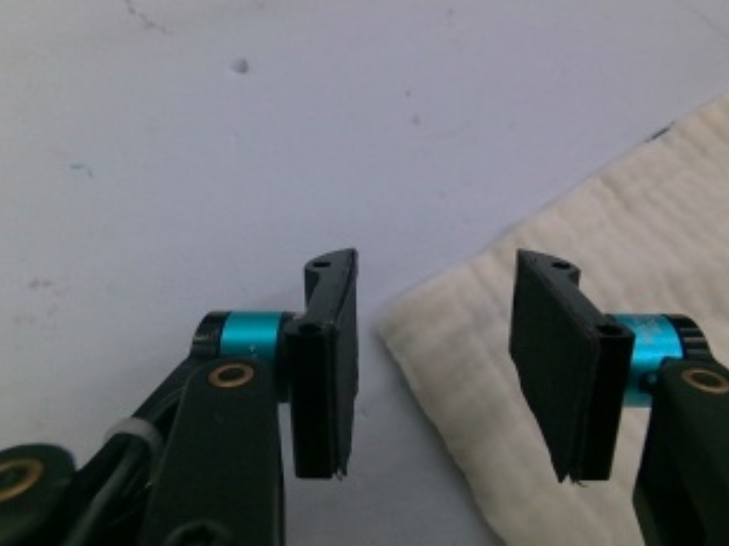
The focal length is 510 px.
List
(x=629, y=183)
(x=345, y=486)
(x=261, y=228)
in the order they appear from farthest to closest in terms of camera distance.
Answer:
1. (x=629, y=183)
2. (x=261, y=228)
3. (x=345, y=486)

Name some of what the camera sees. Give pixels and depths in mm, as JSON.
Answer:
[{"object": "cloth", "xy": [711, 223], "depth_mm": 155}]

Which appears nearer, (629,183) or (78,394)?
(78,394)

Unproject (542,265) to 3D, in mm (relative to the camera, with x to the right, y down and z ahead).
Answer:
(34, -1, 95)

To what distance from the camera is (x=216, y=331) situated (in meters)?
0.082

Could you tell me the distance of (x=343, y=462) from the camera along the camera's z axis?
0.082 metres

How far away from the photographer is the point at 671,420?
6.3 cm

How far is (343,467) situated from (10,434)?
7.3cm

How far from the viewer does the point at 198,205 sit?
13.9cm

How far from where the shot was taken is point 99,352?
0.117m

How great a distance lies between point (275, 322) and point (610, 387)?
51 millimetres

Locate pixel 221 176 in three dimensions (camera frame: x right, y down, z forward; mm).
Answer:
(-40, -27, 145)

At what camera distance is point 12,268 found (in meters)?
0.125

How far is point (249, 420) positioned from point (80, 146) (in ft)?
0.389

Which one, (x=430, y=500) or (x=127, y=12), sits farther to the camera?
(x=127, y=12)

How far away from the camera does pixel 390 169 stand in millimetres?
152

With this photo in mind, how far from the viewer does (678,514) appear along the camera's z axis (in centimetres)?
6.3

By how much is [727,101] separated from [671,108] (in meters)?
0.027
